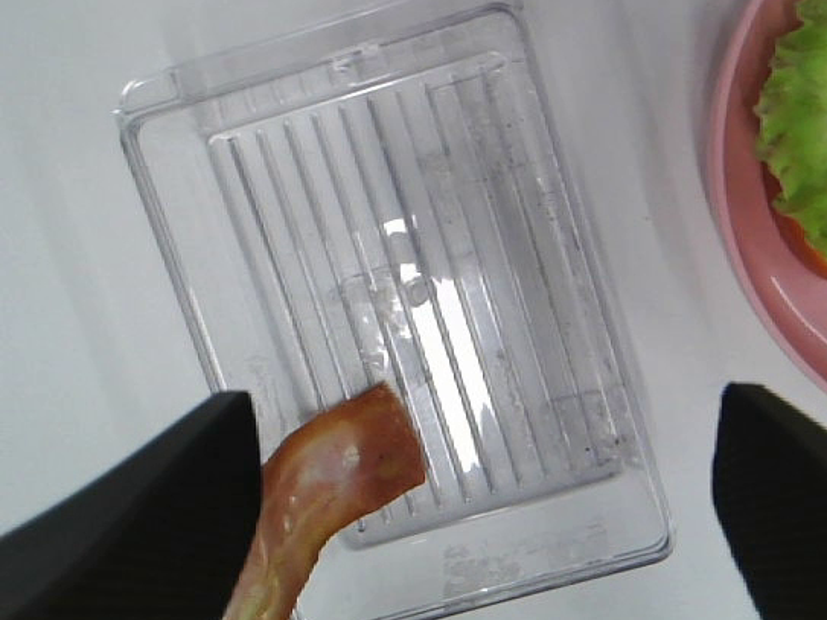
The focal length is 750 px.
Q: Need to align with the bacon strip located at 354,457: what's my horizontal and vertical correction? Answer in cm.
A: 4.9 cm left, 10.9 cm down
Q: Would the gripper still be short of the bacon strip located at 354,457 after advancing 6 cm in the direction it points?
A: Yes
